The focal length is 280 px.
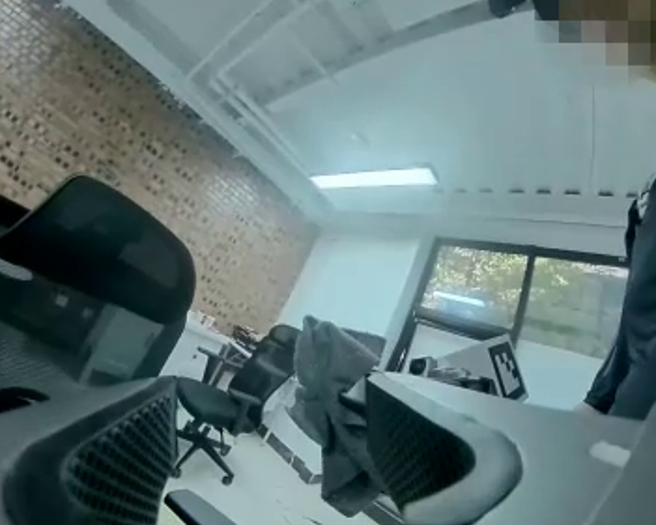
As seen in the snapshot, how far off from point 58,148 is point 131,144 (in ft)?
2.027

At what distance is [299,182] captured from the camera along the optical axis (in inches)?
130.45

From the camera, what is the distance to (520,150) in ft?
6.343

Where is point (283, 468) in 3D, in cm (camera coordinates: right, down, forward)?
(-34.0, 187.2, 225.4)

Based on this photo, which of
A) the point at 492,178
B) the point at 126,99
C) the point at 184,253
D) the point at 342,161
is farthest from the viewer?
the point at 342,161

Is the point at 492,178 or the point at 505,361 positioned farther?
the point at 492,178

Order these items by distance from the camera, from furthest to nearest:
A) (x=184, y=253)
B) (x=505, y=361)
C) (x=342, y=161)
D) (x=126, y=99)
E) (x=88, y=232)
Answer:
(x=342, y=161)
(x=126, y=99)
(x=184, y=253)
(x=88, y=232)
(x=505, y=361)

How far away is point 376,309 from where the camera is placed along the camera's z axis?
2.779 m

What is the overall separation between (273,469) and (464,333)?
205.6cm

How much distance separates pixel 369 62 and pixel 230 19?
1.197 m

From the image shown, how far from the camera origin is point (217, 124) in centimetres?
244.5

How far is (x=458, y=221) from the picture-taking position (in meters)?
2.773

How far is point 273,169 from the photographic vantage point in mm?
3023

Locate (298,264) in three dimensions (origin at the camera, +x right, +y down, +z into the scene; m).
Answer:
(-0.376, 0.025, 3.587)

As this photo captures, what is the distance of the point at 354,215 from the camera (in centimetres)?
357.2

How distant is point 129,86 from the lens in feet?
5.967

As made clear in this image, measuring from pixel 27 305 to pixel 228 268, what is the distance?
8.693 ft

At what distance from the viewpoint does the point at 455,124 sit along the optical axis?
78.36 inches

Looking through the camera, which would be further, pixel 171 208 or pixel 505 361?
pixel 171 208

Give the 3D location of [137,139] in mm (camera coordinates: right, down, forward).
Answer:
(-1622, -1077, 1965)

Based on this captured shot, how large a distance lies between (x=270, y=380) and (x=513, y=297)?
2.205 meters

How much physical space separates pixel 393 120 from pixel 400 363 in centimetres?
221.0

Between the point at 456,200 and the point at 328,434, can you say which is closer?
the point at 328,434
